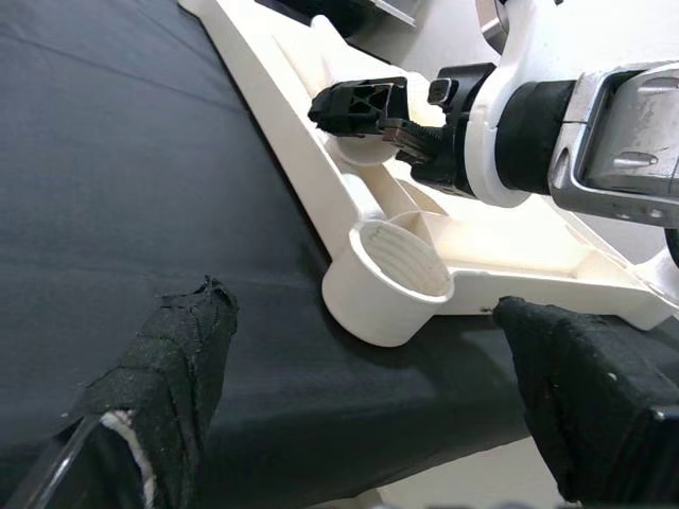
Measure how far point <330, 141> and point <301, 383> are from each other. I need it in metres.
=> 0.165 m
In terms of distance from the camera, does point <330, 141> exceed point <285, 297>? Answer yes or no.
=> Yes
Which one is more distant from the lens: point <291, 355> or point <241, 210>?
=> Point <241, 210>
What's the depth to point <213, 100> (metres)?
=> 0.352 m
